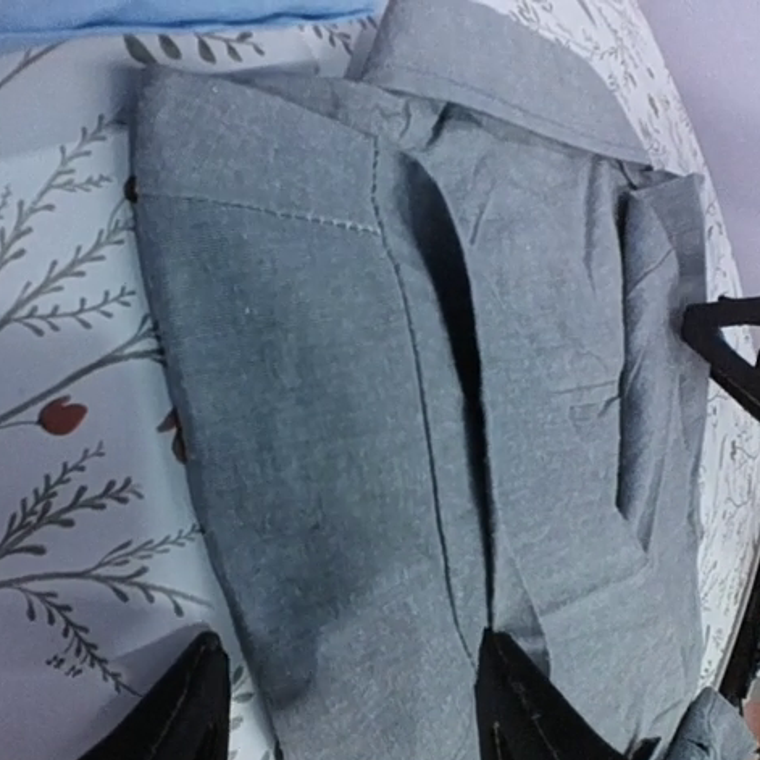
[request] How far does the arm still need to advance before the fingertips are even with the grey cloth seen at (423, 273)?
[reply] 5.8 centimeters ahead.
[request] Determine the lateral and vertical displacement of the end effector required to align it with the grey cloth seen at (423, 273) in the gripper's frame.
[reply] Shift 1.6 centimeters to the right and 5.6 centimeters up.
